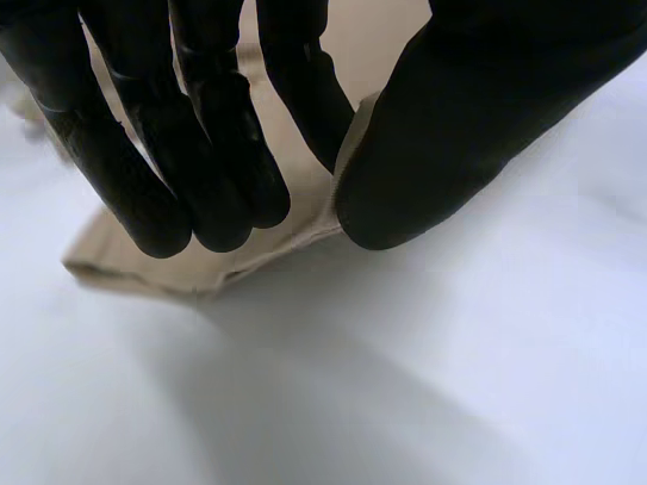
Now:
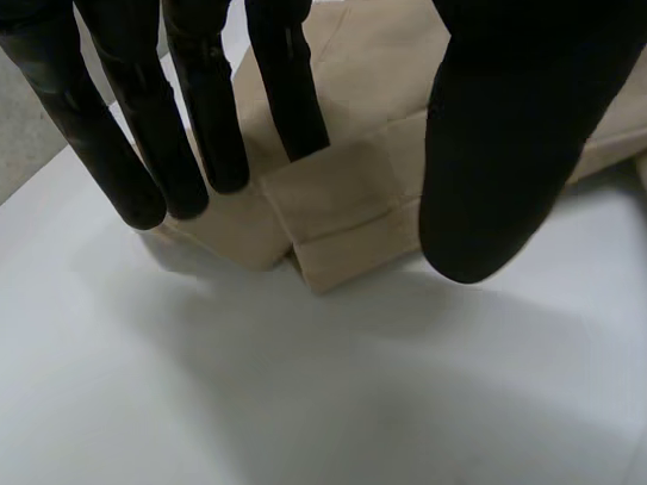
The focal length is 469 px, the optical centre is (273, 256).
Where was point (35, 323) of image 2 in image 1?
[22, 189]
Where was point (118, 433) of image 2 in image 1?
[72, 243]
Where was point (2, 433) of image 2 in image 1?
[4, 244]
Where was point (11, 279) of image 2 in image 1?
[2, 160]
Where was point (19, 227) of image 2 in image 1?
[6, 123]
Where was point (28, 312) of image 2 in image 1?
[17, 182]
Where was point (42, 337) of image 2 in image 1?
[28, 197]
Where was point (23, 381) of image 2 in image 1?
[15, 220]
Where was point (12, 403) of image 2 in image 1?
[9, 230]
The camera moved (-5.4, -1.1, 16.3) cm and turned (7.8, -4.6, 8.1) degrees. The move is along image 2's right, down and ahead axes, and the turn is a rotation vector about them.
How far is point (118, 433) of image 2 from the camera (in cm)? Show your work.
Match in image 1: (72, 243)
Lens distortion: small
Corrected for the turn = (72, 243) rotated by (-7.8, 4.6, -8.1) degrees = (118, 332)
Parallax in y = 332 − 433 = -101 px
Pixels from centre = 332 − 256 = 76 px
Depth = (focal length × move down − pixels from centre × move ahead) / parallax = (469 × (-1.1) − 76 × 16.3) / (-101) = (-515.9 − 1238.8) / (-101) = -1754.7 / (-101) = 17.4 cm
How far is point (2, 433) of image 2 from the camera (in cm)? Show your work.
Match in image 1: (4, 244)
Lens distortion: small
Corrected for the turn = (4, 244) rotated by (-7.8, 4.6, -8.1) degrees = (55, 341)
Parallax in y = 341 − 433 = -92 px
Pixels from centre = 341 − 256 = 85 px
Depth = (focal length × move down − pixels from centre × move ahead) / parallax = (469 × (-1.1) − 85 × 16.3) / (-92) = (-515.9 − 1385.5) / (-92) = -1901.4 / (-92) = 20.7 cm
